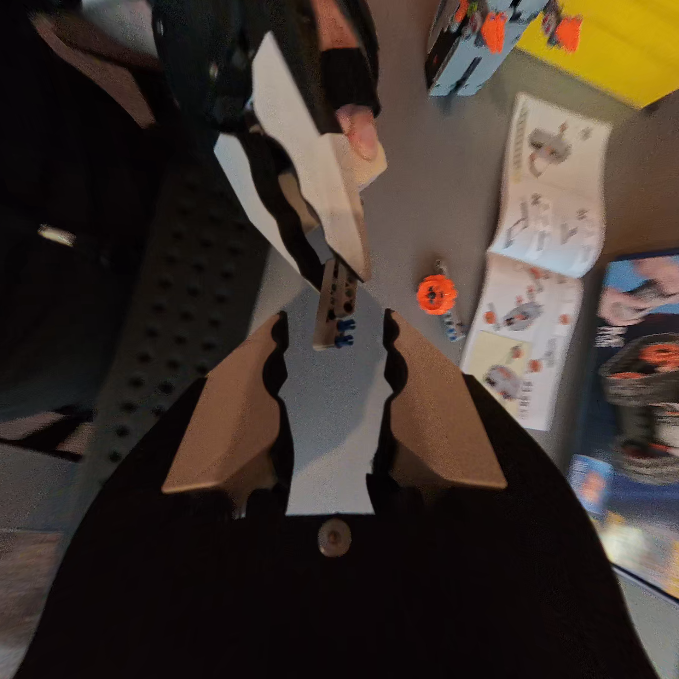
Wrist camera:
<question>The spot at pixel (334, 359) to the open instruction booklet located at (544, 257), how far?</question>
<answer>0.261 metres</answer>
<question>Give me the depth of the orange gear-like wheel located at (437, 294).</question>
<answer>0.284 metres</answer>
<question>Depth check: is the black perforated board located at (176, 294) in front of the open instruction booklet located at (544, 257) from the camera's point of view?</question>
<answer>yes</answer>
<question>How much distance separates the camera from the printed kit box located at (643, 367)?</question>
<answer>0.286 metres</answer>
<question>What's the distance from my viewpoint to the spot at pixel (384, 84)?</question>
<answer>0.292 metres</answer>
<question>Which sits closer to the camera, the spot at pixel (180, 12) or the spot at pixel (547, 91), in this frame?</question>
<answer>the spot at pixel (180, 12)</answer>
